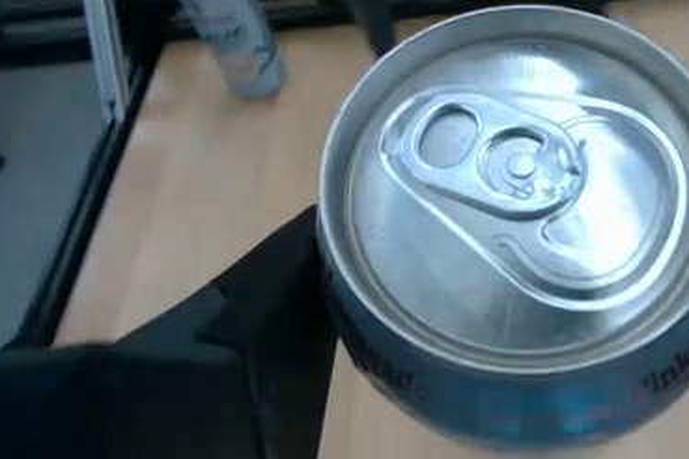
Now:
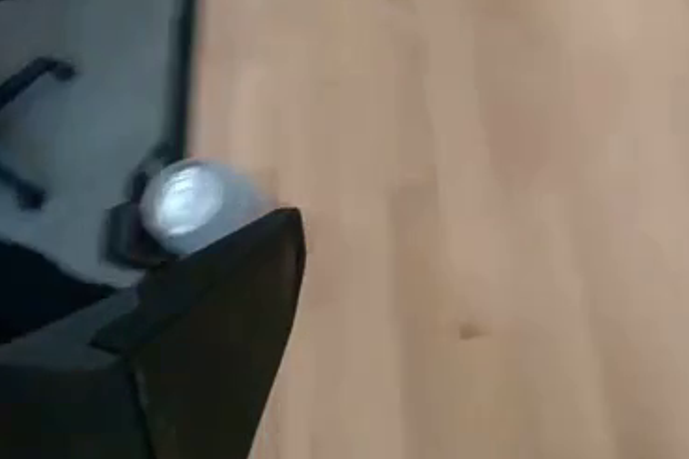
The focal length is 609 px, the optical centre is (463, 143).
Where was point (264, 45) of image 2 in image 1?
[178, 231]
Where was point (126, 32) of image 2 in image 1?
[70, 132]
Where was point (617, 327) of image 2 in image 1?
out of view
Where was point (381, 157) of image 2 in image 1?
hidden
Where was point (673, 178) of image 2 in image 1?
out of view
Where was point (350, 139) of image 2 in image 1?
hidden
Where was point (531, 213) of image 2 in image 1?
out of view
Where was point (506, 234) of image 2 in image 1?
out of view
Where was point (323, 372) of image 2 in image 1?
out of view
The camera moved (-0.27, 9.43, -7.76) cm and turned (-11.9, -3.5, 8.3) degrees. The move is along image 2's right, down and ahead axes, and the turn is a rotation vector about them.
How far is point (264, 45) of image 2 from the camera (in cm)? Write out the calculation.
Same point in image 1: (178, 231)
Lens distortion: small
With the camera's turn undone = (178, 231) rotated by (11.9, 3.5, -8.3) degrees = (232, 140)
Shift in y = 140 − 45 = 95 px
Pixels from centre = 140 − 143 = -3 px
Depth = (focal length × move down − pixels from centre × move ahead) / shift = (609 × 9.43 − (-3) × (-7.76)) / 95 = (5742.87 − 23.28) / 95 = 5719.59 / 95 = 60.2 cm
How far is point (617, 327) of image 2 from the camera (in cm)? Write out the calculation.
Same point in image 1: out of view, so can't triangulate
Depth by eye ≈ 42.4 cm
